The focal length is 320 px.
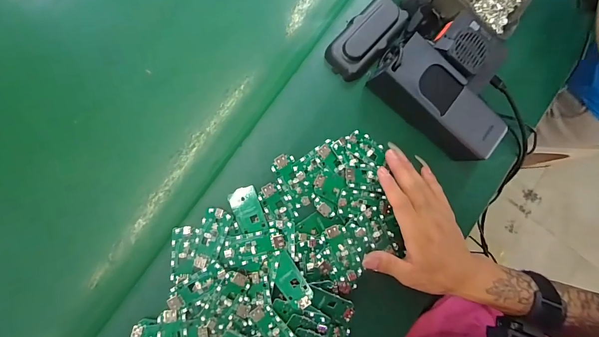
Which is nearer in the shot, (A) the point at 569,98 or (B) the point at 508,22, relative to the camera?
(B) the point at 508,22

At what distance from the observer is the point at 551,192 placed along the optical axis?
122.7 centimetres

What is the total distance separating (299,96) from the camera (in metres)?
0.386

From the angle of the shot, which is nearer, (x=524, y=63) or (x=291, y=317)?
(x=291, y=317)

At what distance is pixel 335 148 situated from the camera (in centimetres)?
36.9

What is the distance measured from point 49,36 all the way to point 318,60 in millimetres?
416

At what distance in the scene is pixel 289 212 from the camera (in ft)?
1.203

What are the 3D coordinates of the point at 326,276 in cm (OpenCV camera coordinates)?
(3.1, 12.2, 35.9)

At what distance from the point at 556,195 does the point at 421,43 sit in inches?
49.57

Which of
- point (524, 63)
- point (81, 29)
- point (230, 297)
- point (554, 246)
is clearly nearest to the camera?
point (230, 297)

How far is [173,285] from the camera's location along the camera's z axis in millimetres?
340

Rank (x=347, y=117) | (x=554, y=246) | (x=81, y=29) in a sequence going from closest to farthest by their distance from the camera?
(x=347, y=117)
(x=81, y=29)
(x=554, y=246)

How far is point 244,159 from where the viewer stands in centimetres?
36.4

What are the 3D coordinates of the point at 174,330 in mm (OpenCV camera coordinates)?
(-131, 170, 334)

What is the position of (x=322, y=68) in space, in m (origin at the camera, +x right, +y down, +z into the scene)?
(0.028, -0.122, 0.387)

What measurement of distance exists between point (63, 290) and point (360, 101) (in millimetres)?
640

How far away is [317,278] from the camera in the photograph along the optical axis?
1.201ft

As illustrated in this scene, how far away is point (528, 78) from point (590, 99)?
0.171 meters

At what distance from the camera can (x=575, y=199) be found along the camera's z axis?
4.022ft

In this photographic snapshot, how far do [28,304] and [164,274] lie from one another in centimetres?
42.5

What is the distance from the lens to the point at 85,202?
606 millimetres

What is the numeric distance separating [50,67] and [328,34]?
16.90 inches

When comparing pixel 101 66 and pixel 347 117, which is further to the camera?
pixel 101 66
